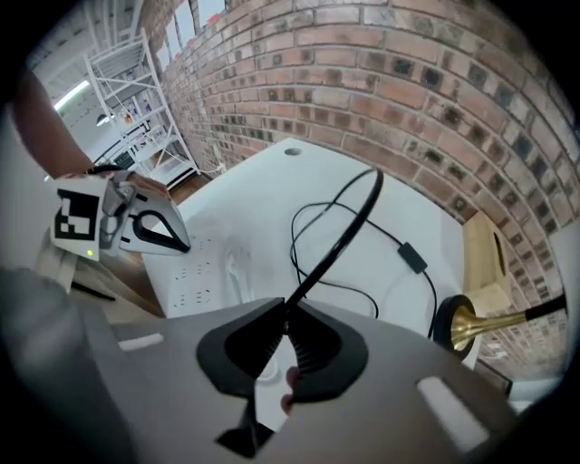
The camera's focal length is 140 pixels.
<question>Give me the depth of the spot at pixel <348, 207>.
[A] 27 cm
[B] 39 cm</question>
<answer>A</answer>
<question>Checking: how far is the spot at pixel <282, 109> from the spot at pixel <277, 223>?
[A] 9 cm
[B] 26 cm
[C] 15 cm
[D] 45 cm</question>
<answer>D</answer>
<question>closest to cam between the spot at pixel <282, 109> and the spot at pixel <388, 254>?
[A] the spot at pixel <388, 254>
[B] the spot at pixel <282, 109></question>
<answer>A</answer>
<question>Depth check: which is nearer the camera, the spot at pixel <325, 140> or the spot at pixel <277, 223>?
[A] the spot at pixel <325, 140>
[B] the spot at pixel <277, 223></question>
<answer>B</answer>
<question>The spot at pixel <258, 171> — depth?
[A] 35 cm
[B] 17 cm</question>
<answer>A</answer>
